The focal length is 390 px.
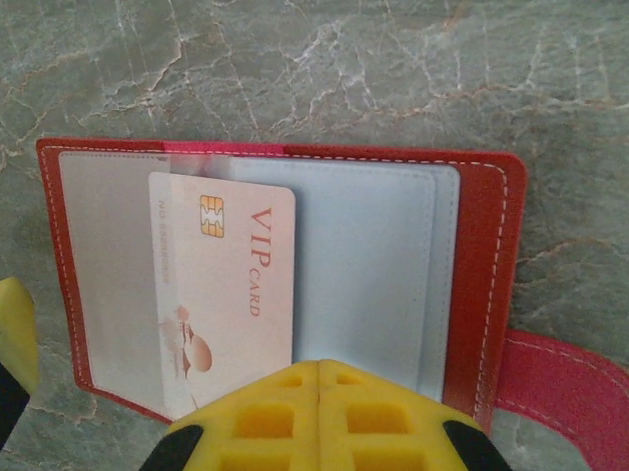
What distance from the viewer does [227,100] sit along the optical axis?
4.42 inches

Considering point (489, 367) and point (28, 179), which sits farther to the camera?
point (28, 179)

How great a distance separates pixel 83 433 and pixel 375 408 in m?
0.181

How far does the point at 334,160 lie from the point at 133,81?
7.6cm

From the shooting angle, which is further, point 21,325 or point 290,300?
point 21,325

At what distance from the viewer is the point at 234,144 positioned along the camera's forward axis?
0.110 meters

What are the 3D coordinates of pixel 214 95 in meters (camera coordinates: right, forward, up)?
(-0.029, 0.114, 0.041)

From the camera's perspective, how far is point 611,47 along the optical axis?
2.89 inches

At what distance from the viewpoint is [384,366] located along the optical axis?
0.344 ft

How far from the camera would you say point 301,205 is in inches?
4.10

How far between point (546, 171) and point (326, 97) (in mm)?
54

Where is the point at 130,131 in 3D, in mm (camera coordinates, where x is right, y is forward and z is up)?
(-62, 131, 35)

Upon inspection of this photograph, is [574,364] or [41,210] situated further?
[41,210]

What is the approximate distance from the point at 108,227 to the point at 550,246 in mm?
138

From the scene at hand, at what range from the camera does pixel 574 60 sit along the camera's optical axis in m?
0.076

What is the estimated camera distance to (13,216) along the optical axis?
0.565ft

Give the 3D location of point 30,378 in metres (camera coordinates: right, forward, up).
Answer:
(-0.096, 0.133, -0.048)

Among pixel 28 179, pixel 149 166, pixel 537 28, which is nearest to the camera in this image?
pixel 537 28

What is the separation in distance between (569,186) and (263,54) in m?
0.081

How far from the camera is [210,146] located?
4.46 inches

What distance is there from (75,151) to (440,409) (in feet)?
0.469

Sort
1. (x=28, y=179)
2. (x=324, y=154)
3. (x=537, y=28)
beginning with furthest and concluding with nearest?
(x=28, y=179) → (x=324, y=154) → (x=537, y=28)

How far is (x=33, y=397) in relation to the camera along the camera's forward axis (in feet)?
0.663
